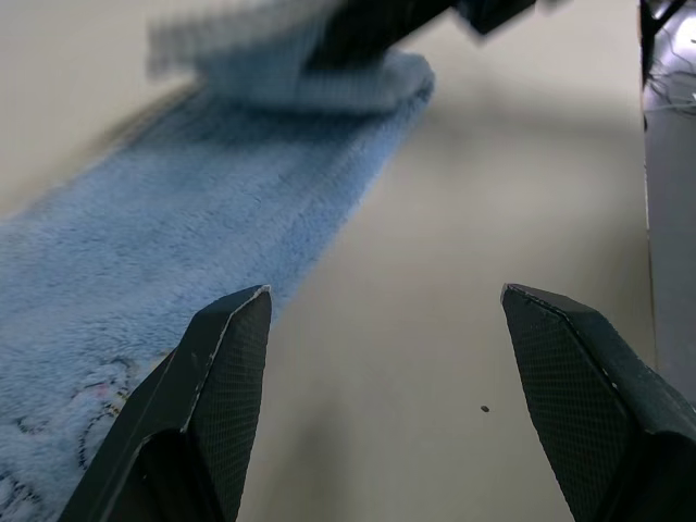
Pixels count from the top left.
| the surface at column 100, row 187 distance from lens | 0.193 m |
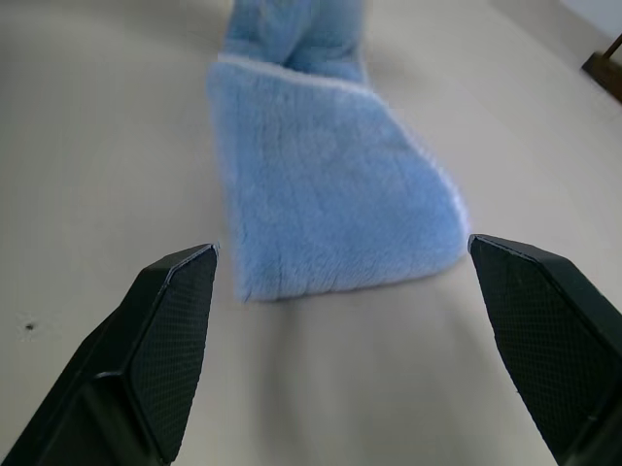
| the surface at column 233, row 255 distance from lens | 0.164 m |
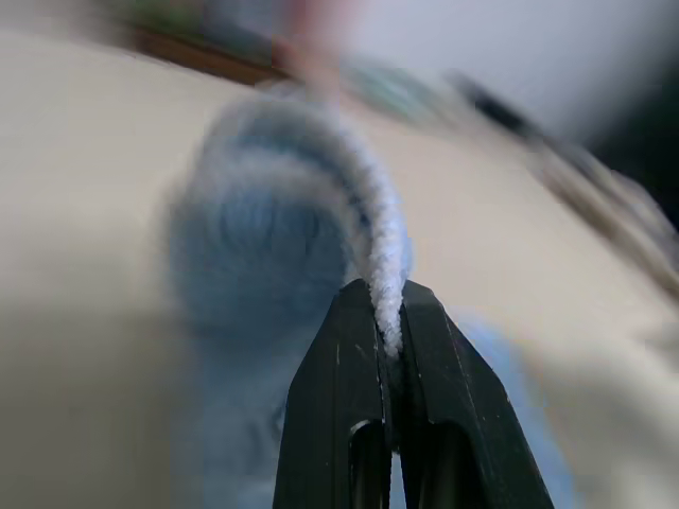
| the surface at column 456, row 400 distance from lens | 0.061 m |
